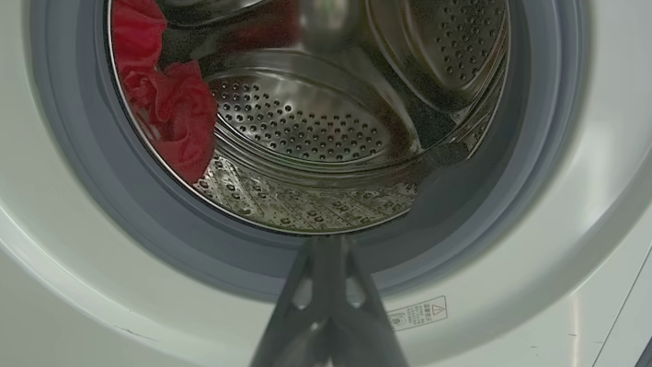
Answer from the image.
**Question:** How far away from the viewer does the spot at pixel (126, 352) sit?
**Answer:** Maybe 0.40m.

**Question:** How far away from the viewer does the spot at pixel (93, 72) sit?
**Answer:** Maybe 0.35m.

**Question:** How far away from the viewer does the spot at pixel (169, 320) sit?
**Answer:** Maybe 0.40m.

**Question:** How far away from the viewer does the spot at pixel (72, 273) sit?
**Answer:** Maybe 0.38m.

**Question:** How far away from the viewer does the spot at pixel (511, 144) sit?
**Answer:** Maybe 0.31m.

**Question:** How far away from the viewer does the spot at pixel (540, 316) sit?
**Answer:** Maybe 0.35m.

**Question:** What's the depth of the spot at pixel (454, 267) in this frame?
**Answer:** That's 0.36m.

